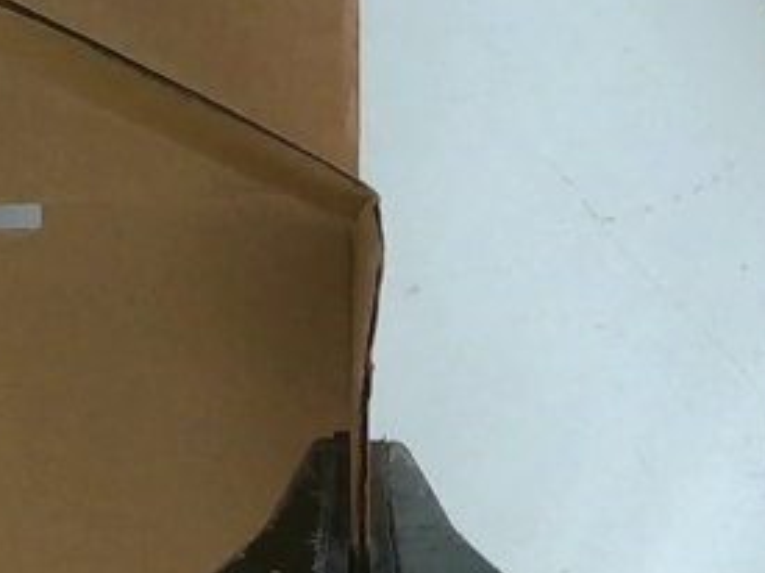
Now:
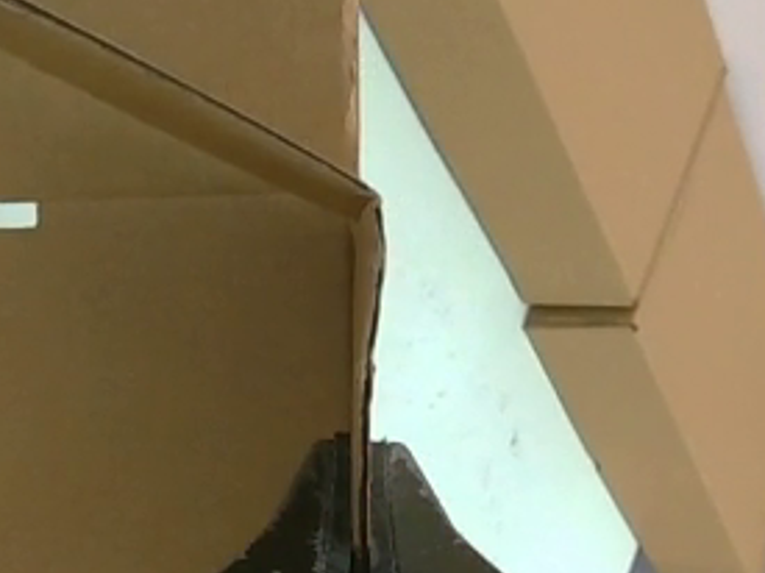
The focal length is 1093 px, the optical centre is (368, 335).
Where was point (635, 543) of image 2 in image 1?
out of view
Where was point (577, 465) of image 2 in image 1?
out of view
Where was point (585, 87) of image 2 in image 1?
out of view
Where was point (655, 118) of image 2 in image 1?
out of view
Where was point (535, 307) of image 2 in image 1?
out of view
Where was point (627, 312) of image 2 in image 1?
out of view
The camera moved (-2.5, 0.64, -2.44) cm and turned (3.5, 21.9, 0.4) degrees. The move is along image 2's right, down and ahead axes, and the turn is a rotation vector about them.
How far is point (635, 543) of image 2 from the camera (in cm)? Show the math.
Same point in image 1: out of view, so can't triangulate
Depth ≈ 67.8 cm
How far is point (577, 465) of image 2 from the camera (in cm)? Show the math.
Same point in image 1: out of view, so can't triangulate
Depth ≈ 61.3 cm
